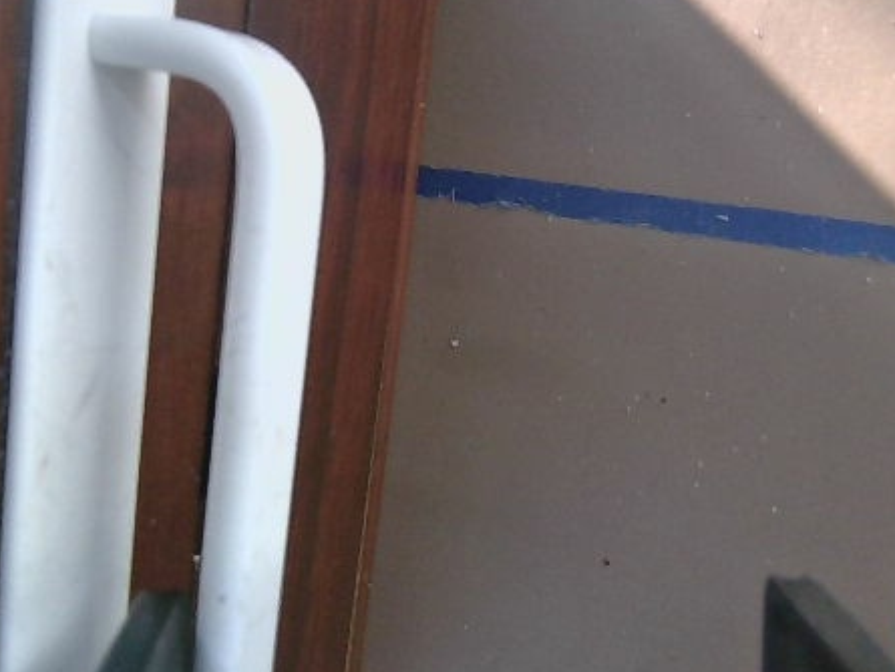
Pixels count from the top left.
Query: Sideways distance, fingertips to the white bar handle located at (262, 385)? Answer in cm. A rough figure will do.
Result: 3cm to the left
